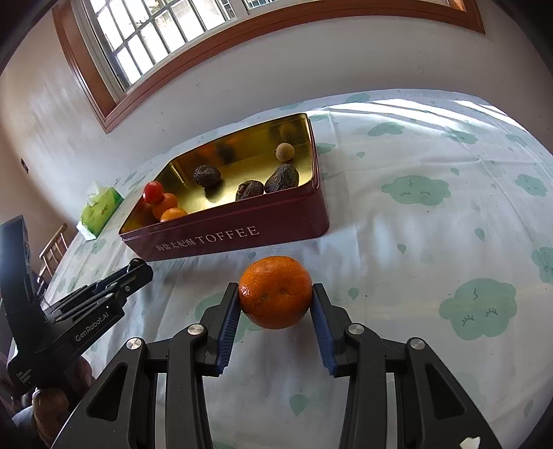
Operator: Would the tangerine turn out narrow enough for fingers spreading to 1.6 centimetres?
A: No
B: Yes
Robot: A
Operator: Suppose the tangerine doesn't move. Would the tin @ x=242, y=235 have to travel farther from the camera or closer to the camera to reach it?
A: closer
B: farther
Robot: A
